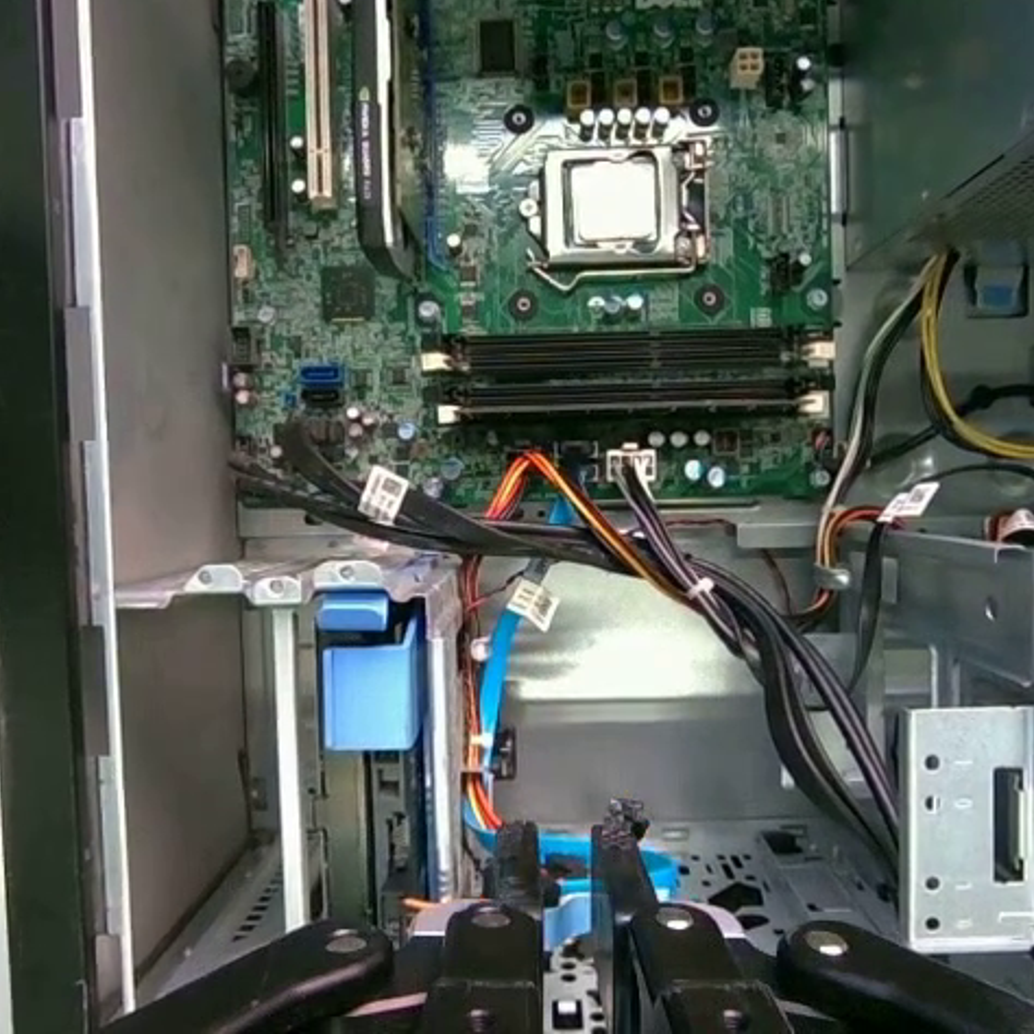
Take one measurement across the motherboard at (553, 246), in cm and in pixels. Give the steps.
Physical size ≈ 24.4 cm
Edges: (232, 246), (830, 246)
Apparent size = 830 − 232 = 598 px
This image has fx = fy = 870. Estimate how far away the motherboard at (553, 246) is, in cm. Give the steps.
Distance from the camera = focal length × physical size ÷ apparent size = 870 × 24.4 ÷ 598 = 35.5 cm
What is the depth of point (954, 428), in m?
0.32
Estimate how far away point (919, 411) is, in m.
0.36
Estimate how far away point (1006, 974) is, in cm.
22.8
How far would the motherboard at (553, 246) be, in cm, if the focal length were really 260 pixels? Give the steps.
Distance from the camera = focal length × physical size ÷ apparent size = 260 × 24.4 ÷ 598 = 10.6 cm
